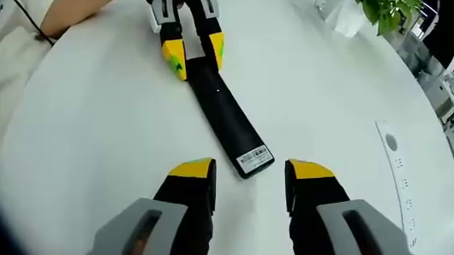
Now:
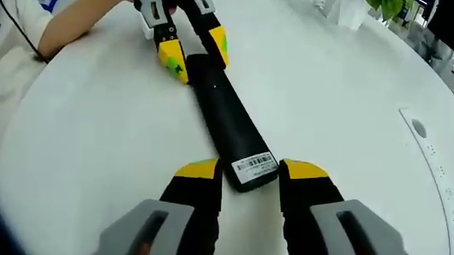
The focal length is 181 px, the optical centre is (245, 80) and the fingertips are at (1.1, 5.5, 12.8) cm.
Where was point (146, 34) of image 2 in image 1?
[152, 27]
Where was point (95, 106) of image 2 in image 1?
[103, 96]
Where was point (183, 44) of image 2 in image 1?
[186, 44]
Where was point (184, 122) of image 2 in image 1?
[184, 117]
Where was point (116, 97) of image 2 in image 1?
[123, 88]
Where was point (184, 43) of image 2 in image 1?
[186, 42]
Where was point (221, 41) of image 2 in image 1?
[219, 47]
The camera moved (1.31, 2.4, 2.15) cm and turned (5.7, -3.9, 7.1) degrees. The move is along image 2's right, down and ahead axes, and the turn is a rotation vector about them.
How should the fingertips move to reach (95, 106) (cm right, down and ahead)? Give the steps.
Same point in image 1: (103, 96)
Lens distortion: too large to triangulate
Estimated depth ≈ 13.6 cm
Right of the camera ≈ -15.5 cm
Down from the camera ≈ 2.7 cm
From the fingertips = (right, down, depth) - fingertips = (-15.5, 2.7, 13.6) - (1.1, 5.5, 12.8) = (-16.6, -2.8, 0.8) cm
Between the fingers? no
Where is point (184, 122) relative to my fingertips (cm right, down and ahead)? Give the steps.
Same point in image 1: (184, 117)
Lens distortion: small
Without the rotation = (184, 117) rotated by (-5.7, 3.9, -7.1) degrees = (202, 142)
Disparity in y = 142 - 122 = 20 px
Pixels from centre = 142 - 80 = 62 px
Depth = (focal length · move down - pixels from centre · move ahead) / disparity = (181 · 2.4 - 62 · 2.15) / 20 = (434.4 - 133.3) / 20 = 301.1 / 20 = 15.1 cm
Right of the camera ≈ -5.5 cm
Down from the camera ≈ 3.7 cm
From the fingertips = (right, down, depth) - fingertips = (-5.5, 3.7, 15.1) - (1.1, 5.5, 12.8) = (-6.6, -1.8, 2.3) cm
Between the fingers? no
